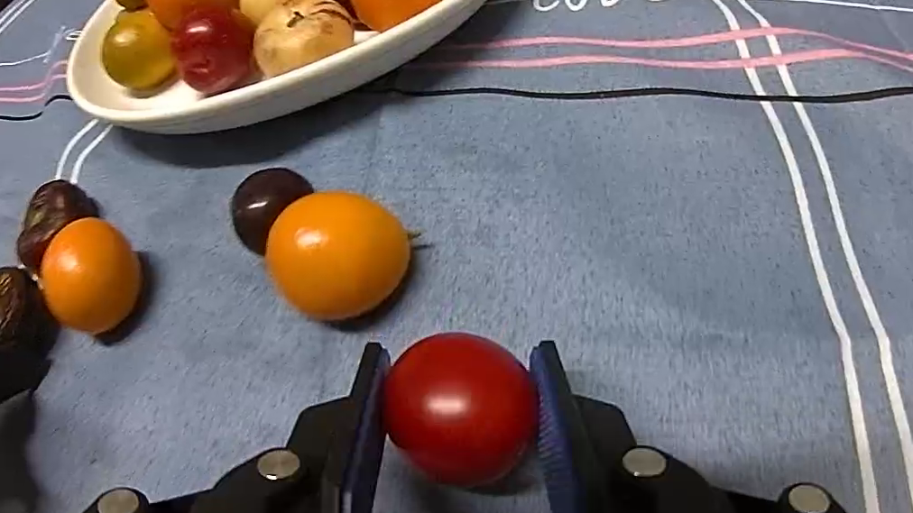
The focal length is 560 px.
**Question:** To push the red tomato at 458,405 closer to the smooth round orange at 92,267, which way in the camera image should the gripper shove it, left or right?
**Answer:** left

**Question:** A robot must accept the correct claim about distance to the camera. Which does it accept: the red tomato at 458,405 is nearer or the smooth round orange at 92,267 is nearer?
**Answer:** the red tomato is nearer

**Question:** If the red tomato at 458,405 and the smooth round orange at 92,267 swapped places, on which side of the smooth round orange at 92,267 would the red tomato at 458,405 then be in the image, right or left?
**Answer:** left

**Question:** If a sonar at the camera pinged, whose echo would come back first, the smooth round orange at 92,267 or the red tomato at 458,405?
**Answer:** the red tomato

